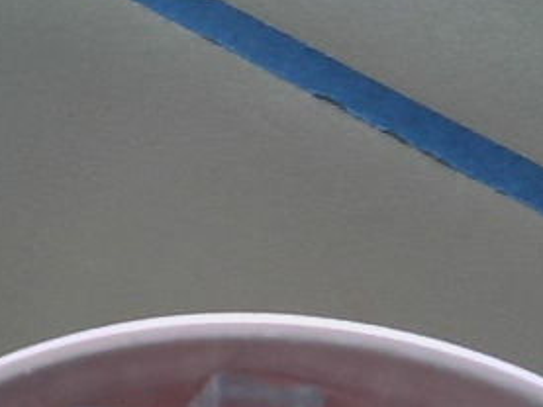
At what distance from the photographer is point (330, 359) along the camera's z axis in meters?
0.142

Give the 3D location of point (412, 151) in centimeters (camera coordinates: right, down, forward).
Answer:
(3.4, -1.2, 22.9)

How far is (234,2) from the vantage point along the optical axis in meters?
0.232

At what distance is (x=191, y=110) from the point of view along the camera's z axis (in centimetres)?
23.0

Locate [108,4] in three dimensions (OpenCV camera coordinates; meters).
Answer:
(-0.041, -0.050, 0.231)

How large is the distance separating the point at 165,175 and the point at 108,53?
3.4 centimetres

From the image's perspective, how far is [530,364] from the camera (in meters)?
0.226

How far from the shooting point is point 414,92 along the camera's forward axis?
230mm

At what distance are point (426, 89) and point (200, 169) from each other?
58 mm

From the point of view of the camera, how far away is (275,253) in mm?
229

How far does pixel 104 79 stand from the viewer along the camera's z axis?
0.230 meters

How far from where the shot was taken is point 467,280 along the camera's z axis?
22.8 cm

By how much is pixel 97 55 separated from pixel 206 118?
32 millimetres

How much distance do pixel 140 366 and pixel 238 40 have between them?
0.107 metres

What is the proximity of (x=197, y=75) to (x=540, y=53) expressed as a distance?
8.3cm

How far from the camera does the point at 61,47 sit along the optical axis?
23.0 centimetres

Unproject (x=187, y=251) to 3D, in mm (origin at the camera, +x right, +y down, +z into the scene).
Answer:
(-21, 12, 227)

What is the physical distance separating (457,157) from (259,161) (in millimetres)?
48
